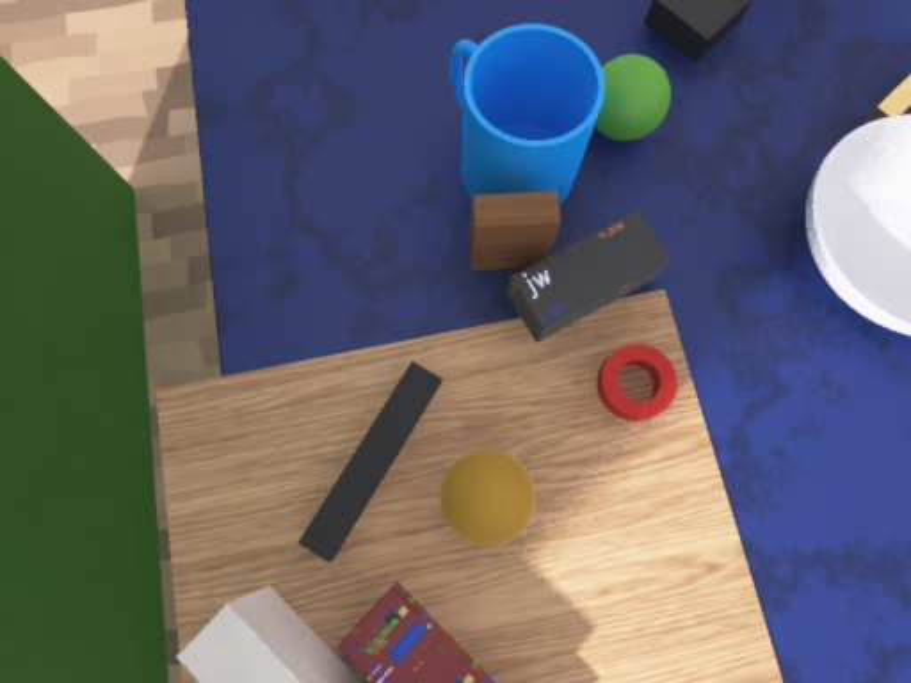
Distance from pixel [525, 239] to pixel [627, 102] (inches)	5.6
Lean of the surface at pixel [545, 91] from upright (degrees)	0
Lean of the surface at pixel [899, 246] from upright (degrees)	90
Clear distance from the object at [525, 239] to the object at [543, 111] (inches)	0.6
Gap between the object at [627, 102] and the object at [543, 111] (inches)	0.8
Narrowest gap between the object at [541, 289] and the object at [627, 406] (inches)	1.5
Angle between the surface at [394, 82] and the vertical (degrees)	90
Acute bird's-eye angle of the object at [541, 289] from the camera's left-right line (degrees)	29
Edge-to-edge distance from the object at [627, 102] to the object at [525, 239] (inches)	3.9
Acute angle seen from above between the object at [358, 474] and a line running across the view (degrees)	59
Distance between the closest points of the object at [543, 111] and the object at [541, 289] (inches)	1.7
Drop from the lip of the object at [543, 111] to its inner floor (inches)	4.5
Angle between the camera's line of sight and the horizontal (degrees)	76
